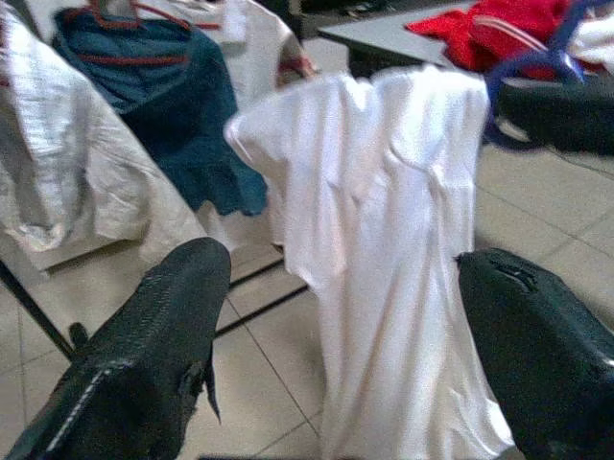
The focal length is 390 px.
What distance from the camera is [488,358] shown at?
8.6cm

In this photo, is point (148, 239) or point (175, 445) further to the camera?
point (148, 239)

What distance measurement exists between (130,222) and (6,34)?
314 mm

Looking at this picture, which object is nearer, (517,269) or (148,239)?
(517,269)

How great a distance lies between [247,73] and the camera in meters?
0.707

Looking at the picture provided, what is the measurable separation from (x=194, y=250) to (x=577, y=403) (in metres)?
0.079

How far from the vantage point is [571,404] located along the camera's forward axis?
62 mm

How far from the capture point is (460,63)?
60.9 centimetres

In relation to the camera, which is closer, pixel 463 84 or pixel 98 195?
pixel 463 84

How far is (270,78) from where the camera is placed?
70.3 centimetres

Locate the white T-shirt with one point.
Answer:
[393, 268]

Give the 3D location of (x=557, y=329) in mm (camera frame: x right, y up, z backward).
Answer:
(42, -16, -66)

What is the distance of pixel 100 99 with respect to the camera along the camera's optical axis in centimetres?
54.9

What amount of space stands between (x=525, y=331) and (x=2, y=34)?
681 mm

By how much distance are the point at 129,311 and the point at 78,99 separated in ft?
1.948

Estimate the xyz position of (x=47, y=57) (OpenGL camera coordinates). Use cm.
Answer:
(-35.2, 24.0, -51.6)

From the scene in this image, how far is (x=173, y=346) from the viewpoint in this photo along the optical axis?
0.067m

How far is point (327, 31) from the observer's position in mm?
804
